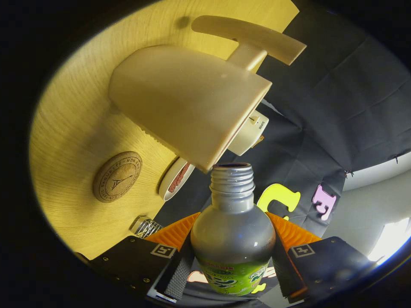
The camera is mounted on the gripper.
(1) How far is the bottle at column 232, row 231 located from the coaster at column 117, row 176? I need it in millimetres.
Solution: About 149 mm apart.
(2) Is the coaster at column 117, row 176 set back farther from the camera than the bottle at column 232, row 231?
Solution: yep
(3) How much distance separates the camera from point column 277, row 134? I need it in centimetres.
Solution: 86.2 cm from the camera.
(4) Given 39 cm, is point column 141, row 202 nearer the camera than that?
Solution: yep
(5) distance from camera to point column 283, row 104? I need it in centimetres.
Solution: The depth is 83.6 cm.
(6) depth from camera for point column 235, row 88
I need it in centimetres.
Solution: Somewhere near 5.5 cm.
